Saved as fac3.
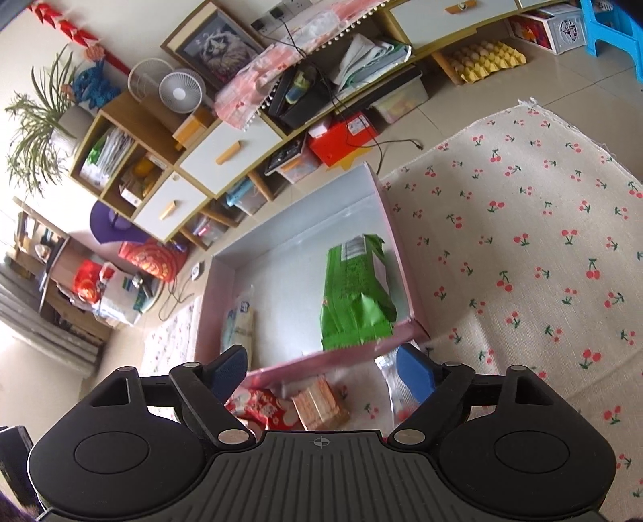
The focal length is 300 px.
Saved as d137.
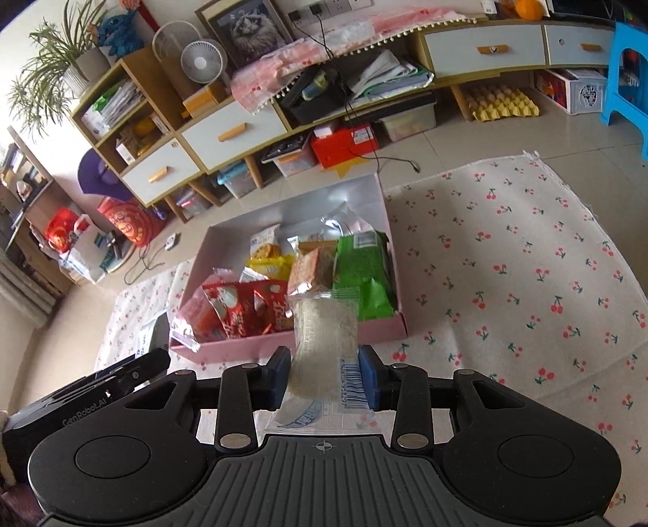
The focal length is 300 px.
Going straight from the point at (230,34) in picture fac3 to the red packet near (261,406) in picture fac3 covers one thousand one hundred fifty millimetres.
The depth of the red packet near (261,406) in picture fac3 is two hundred thirty-eight millimetres.
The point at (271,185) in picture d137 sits one thousand one hundred thirty-one millimetres from the camera.
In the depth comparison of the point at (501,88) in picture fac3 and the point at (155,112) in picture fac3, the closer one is the point at (501,88) in picture fac3.
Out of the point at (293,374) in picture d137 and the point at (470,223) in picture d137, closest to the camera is the point at (293,374) in picture d137.
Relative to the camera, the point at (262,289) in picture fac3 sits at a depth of three hundred sixty millimetres.
